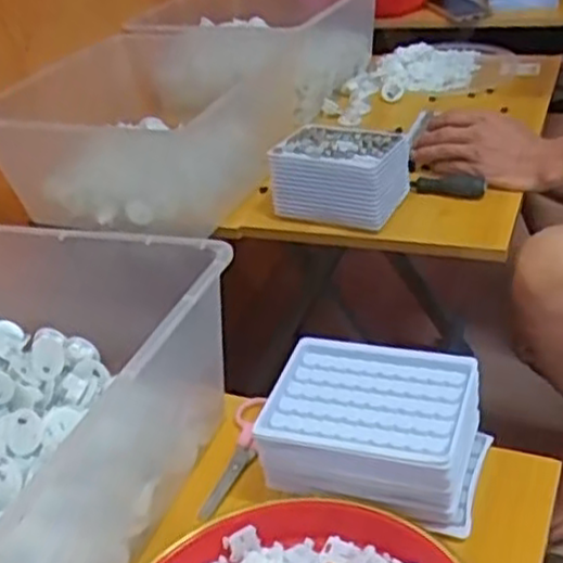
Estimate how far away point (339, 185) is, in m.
0.83
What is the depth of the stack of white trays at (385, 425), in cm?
53.3
